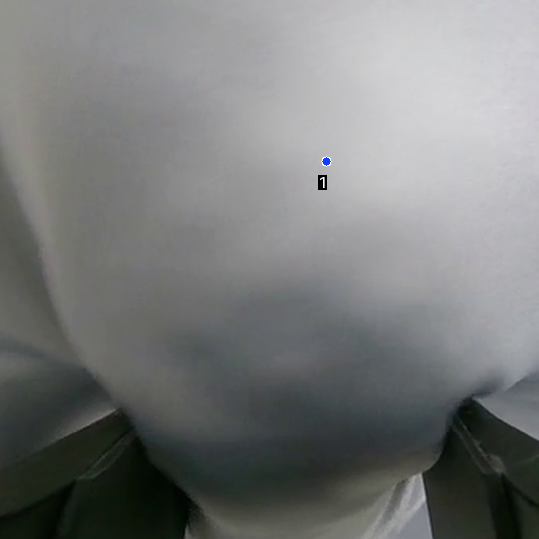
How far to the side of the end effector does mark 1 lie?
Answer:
Right: 0.2 in
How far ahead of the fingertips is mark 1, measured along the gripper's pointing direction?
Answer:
Approx. 0.6 in
